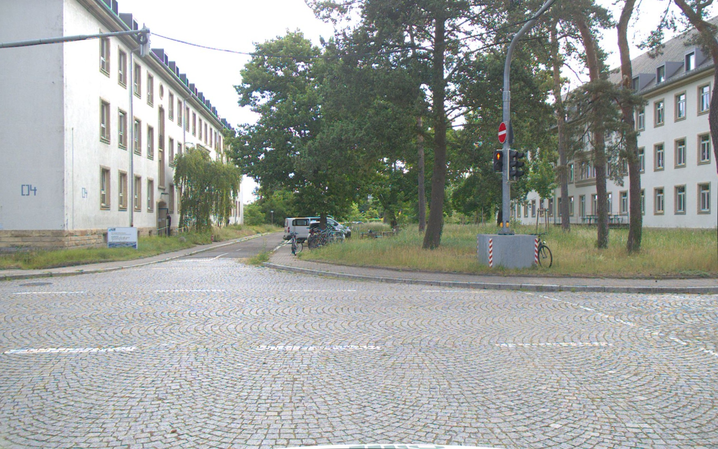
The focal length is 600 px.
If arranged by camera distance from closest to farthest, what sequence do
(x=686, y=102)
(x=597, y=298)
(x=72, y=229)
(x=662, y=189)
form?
(x=597, y=298)
(x=72, y=229)
(x=686, y=102)
(x=662, y=189)

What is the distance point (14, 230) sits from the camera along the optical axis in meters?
27.3

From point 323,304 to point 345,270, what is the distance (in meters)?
7.92

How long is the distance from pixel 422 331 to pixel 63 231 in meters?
24.0

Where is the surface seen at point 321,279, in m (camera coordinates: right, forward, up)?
(-1.19, 16.65, -1.55)

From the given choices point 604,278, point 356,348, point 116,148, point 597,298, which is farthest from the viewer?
point 116,148

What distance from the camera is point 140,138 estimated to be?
3928cm

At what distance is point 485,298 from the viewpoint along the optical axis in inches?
477

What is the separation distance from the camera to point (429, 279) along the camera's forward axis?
53.5 feet

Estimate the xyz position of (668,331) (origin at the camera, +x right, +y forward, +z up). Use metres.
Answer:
(4.31, 8.56, -1.49)

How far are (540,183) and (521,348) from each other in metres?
29.4

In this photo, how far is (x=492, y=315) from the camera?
32.2ft

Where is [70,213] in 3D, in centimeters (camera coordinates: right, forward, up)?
(-1368, 2808, 31)

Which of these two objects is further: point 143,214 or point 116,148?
point 143,214

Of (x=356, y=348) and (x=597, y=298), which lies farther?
(x=597, y=298)

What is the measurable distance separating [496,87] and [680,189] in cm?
3590

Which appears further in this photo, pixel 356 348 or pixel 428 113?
pixel 428 113

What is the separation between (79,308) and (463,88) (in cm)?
1898

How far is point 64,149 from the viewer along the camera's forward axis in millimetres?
27532

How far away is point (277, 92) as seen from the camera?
37509mm

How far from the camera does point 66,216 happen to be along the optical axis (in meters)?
27.6

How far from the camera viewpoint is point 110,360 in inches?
266

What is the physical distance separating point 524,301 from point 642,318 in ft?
7.71
